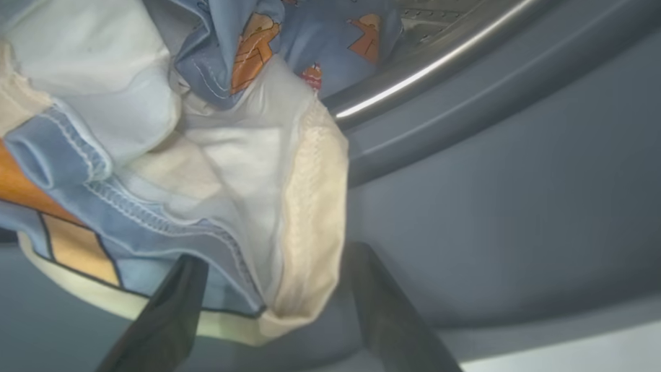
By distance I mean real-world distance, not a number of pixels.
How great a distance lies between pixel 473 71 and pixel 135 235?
11.2 centimetres

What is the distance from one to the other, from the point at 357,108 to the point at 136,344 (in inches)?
3.71

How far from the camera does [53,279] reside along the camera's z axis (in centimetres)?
9.3

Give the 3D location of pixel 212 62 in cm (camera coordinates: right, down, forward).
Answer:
(-5.2, -5.5, 15.3)

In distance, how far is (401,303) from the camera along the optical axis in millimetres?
79

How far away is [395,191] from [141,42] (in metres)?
0.10

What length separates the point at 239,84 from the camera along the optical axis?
0.16 meters

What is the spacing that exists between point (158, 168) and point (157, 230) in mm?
26

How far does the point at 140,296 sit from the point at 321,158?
0.07m

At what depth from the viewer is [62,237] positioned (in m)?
0.10

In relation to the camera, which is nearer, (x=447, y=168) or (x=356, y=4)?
(x=447, y=168)

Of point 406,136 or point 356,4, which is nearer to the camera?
point 406,136

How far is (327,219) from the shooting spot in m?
0.09

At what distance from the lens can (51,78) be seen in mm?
106

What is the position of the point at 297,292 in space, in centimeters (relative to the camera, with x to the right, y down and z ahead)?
(-0.8, 2.7, 8.9)

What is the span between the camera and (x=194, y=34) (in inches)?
5.70

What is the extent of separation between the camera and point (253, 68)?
16.3 cm

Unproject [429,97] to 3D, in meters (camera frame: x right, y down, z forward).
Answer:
(0.030, -0.027, 0.113)

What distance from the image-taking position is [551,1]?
0.320 ft

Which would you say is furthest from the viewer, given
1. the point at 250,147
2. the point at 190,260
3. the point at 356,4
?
the point at 356,4

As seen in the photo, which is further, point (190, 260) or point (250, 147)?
point (250, 147)

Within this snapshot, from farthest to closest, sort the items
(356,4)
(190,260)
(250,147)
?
(356,4)
(250,147)
(190,260)
